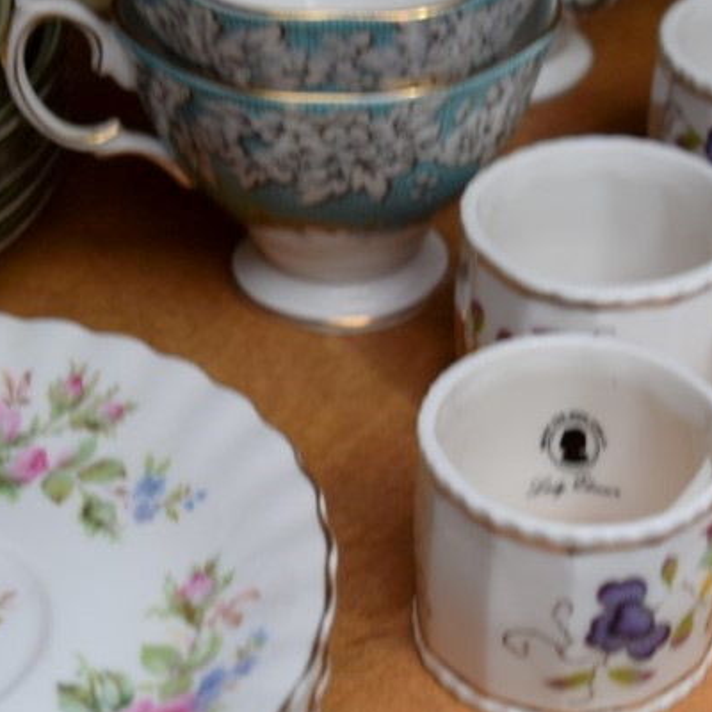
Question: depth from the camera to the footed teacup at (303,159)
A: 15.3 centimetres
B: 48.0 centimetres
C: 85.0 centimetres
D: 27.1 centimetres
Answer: B

